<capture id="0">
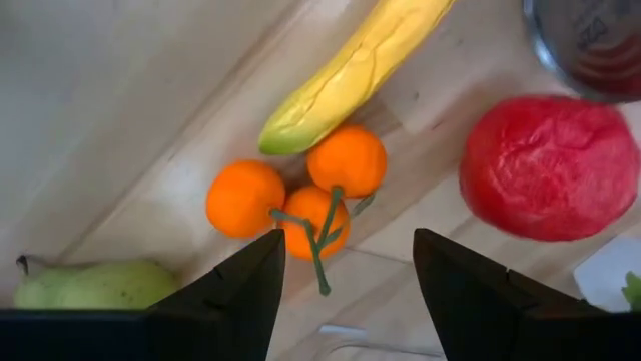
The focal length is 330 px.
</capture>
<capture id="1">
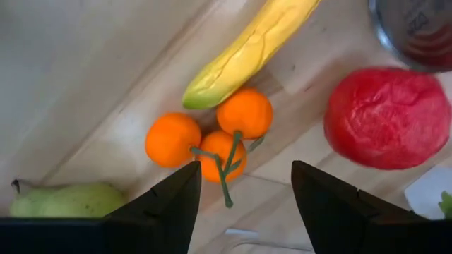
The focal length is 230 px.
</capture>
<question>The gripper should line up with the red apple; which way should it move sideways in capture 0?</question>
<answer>Right</answer>
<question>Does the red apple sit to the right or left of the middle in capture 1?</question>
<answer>Right</answer>
